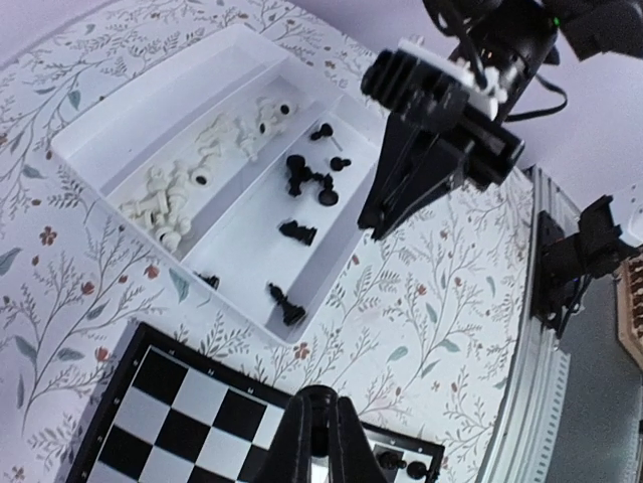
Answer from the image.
Query: Which of these two is further from the camera: point (213, 203), point (50, 347)?
Result: point (213, 203)
Query: How far off is point (216, 469) from whoever took this picture, in metres? Just the number.
Result: 0.196
Query: Depth to point (500, 423), please. I need it in metres. Just the number.
Result: 0.311
Query: Quick one: depth of point (240, 83), in metres? Just the number.
Result: 0.359
Query: Looking at this photo, what's the depth of point (480, 277), in metres? Just the number.
Result: 0.380
Query: Estimate how far from the lens point (427, 450) is. I need it in metres. Just the number.
Result: 0.255
